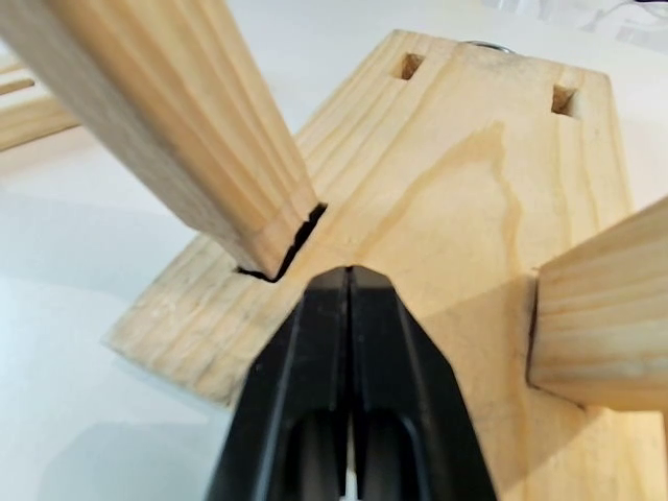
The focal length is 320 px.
Along the viewing direction, how far away is the spot at 568,135 (inches)? A rough figure will do.

~6 inches.

What's the range from the camera to the spot at 427,230 (inches)? A rough figure will do.

~4 inches.

how far between the spot at 427,230 and the spot at 568,135
I need it in inches. A rough figure will do.

~3 inches.

